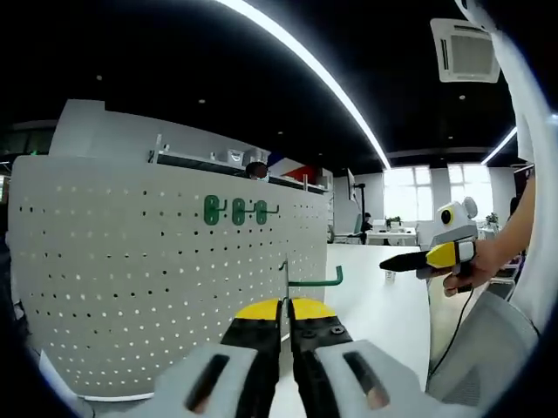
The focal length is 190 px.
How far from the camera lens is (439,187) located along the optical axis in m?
4.083

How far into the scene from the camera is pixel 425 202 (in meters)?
4.324

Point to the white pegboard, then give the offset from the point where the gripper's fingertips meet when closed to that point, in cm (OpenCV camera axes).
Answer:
(131, 279), offset (-18.5, 3.2, 3.7)

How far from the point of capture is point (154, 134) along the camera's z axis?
206.1 cm

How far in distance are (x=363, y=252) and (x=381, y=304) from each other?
3.457ft

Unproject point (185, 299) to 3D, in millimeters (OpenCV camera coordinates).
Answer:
(-139, 124, 218)

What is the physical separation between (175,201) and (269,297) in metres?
0.260

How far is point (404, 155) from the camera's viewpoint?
3958 millimetres

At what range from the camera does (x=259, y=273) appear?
33.0cm

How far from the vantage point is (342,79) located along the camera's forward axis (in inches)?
77.29

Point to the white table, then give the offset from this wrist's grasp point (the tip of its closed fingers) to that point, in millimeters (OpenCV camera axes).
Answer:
(384, 300), offset (377, 272, 421)

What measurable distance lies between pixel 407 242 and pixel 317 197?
4512 millimetres

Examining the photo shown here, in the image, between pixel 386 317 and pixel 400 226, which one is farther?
pixel 400 226

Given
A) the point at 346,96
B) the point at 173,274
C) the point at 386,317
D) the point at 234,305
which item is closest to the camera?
the point at 173,274

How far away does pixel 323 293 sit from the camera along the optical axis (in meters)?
0.537

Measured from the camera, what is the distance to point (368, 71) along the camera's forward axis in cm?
171.9

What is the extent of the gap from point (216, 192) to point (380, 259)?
1.309m

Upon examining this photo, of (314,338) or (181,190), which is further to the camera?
(181,190)

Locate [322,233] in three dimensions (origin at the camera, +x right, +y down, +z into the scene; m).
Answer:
(0.116, 0.060, 0.521)
